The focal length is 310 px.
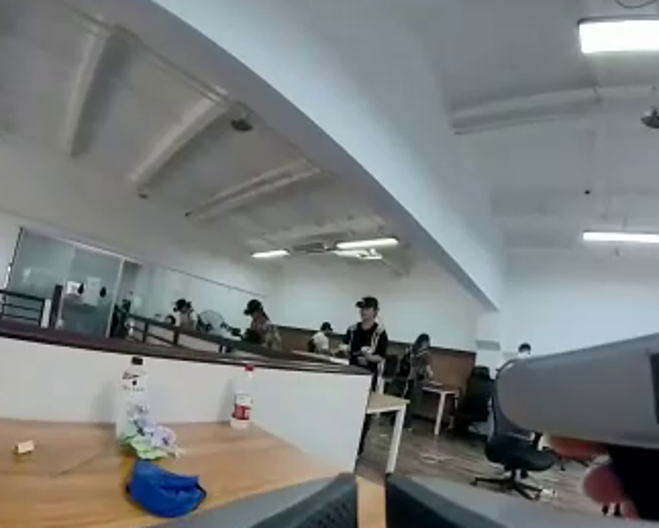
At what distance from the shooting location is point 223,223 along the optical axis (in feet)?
20.488

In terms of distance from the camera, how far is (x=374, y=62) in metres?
1.917

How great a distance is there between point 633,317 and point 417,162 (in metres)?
3.889

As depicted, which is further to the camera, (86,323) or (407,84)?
(86,323)

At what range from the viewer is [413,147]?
88.89 inches

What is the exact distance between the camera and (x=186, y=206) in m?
6.051

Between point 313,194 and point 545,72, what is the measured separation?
341.4cm

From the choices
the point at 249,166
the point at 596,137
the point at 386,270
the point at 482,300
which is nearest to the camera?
the point at 596,137

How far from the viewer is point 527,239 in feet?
13.581

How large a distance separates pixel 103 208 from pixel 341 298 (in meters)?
4.743

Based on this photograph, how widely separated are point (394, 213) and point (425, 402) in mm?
3477

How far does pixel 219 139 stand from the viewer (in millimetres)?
4063

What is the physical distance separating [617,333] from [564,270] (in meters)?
1.218

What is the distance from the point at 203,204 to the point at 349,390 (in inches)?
204.71

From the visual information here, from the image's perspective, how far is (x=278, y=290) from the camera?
21.064 ft

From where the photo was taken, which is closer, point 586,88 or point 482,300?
point 586,88

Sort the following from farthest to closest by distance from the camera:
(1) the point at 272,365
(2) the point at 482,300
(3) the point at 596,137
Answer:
(2) the point at 482,300, (3) the point at 596,137, (1) the point at 272,365

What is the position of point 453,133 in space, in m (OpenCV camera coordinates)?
(1.168, -1.306, 2.825)

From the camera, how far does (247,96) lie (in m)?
1.368

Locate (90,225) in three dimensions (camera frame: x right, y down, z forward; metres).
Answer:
(-4.261, -0.846, 4.960)

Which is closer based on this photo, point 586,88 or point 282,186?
point 586,88

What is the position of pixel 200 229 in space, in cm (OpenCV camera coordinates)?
(-252.3, -72.9, 601.0)

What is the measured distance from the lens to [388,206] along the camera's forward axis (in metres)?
2.142
